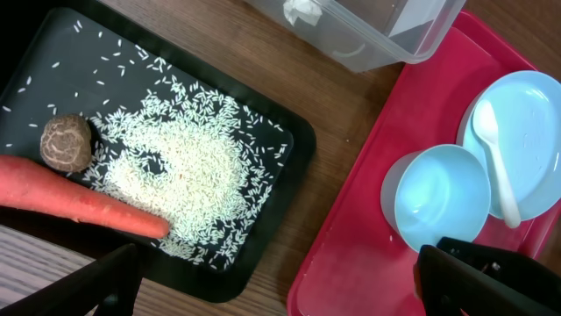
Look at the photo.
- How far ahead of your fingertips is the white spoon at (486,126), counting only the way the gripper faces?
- Something like 0.259 metres.
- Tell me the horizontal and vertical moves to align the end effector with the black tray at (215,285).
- Move 0.066 metres to the left and 0.168 metres down.
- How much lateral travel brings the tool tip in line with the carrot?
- Approximately 0.191 metres to the left.
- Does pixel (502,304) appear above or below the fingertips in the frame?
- Pixel (502,304) appears below the fingertips in the frame.
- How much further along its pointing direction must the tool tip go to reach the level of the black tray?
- Roughly 0.129 metres ahead of the tips.
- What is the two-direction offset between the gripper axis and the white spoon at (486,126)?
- To center the white spoon at (486,126) on the tool axis, the gripper moves 0.253 metres to the right and 0.045 metres down.
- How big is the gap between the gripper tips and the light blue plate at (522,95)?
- Approximately 0.426 metres.
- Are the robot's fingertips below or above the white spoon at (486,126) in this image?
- In the image, the robot's fingertips are below the white spoon at (486,126).
